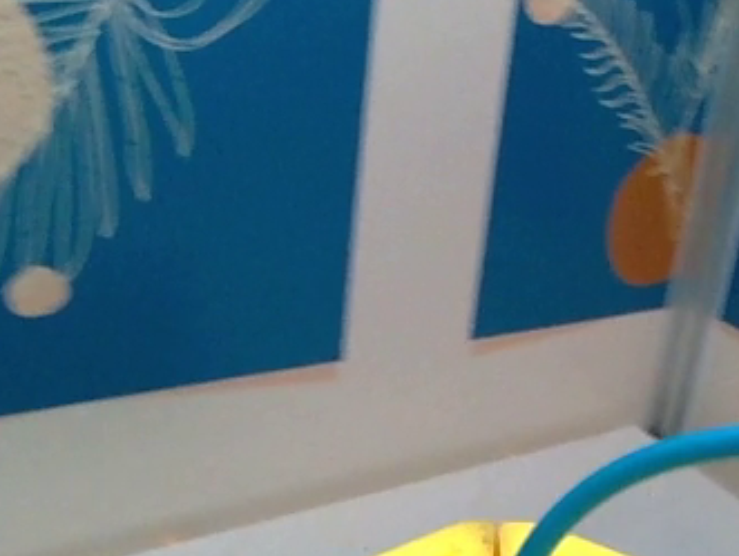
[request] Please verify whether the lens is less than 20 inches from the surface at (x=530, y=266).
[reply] no
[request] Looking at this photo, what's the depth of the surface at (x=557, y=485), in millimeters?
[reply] 810 millimeters
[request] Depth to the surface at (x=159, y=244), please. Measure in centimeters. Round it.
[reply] 63 centimeters
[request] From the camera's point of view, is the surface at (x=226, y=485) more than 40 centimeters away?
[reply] yes
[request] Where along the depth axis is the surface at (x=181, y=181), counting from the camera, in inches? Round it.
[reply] 24 inches
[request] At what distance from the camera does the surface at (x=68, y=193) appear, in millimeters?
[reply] 588 millimeters
